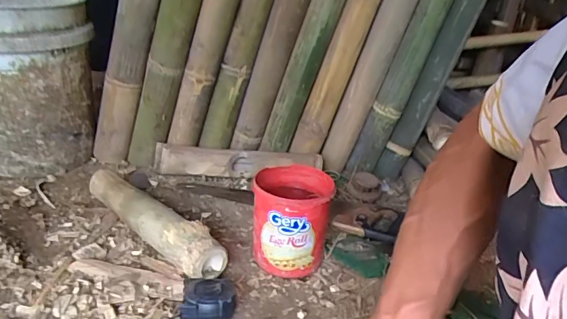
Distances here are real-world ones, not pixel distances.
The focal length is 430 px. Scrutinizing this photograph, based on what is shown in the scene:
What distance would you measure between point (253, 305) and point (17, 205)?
51.4 cm

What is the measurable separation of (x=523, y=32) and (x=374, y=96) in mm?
1156

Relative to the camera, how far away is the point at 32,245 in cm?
73.7

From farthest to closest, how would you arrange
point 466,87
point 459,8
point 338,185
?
point 466,87 > point 338,185 > point 459,8

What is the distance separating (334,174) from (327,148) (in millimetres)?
67

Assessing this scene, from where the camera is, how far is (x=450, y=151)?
386 mm

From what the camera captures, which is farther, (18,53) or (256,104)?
(256,104)

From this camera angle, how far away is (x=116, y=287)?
26.04 inches

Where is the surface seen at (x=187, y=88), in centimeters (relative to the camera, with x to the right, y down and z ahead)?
(-21.5, -15.9, 95.9)

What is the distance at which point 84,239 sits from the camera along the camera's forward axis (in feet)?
2.509

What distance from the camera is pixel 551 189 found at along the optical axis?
0.202m

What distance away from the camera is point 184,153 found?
98.1 centimetres

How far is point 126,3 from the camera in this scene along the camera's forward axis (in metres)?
0.821

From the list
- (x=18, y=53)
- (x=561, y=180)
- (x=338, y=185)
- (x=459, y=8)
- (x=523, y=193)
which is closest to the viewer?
(x=561, y=180)

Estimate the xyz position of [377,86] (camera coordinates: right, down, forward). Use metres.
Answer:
(0.231, -0.179, 1.051)

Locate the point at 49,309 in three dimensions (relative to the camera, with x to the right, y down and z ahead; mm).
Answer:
(-336, 215, 613)

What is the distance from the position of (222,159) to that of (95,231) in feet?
1.055

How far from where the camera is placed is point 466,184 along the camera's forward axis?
36.7 cm

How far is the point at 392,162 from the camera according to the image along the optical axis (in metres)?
1.129

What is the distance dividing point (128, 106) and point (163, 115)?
76 mm

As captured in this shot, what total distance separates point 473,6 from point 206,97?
2.093 feet

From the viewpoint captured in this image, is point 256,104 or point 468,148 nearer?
point 468,148

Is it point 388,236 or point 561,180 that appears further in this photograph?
point 388,236
